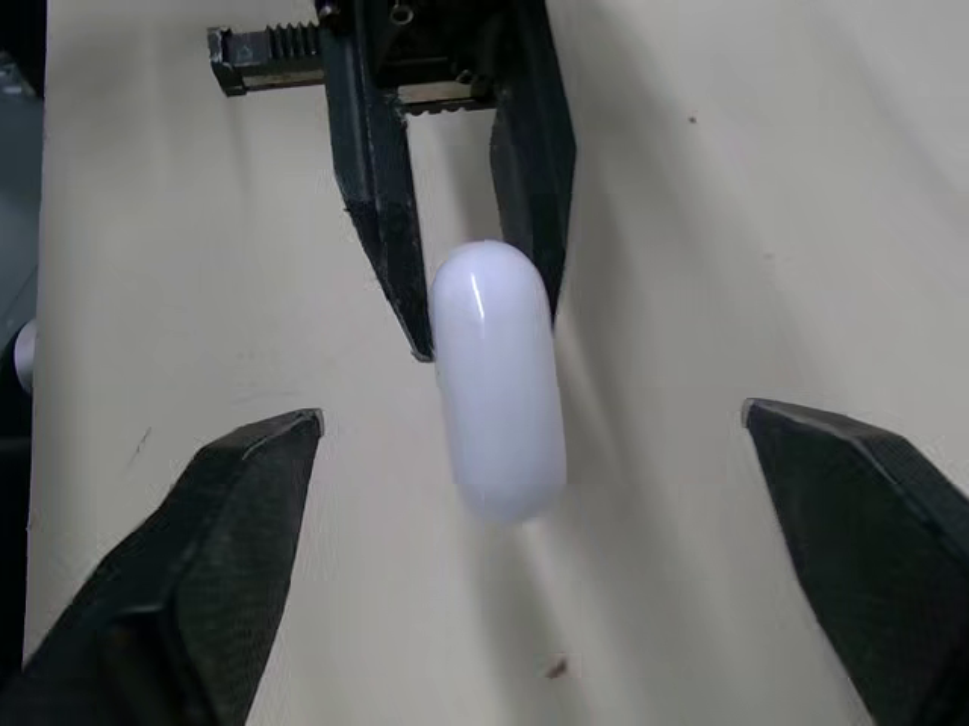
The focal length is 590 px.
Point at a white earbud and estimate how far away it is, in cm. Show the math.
Location: (489, 303)
Opposite edges: (482, 243), (513, 521)
Span in the image = √((513 − 482)² + (521 − 243)²) = 280 px
Physical span ≈ 4.6 cm
Depth = focal length × physical span / span in the image = 590 × 4.6 / 280 = 9.7 cm
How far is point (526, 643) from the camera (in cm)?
16.3
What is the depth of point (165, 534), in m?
0.06
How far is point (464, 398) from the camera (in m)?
0.09
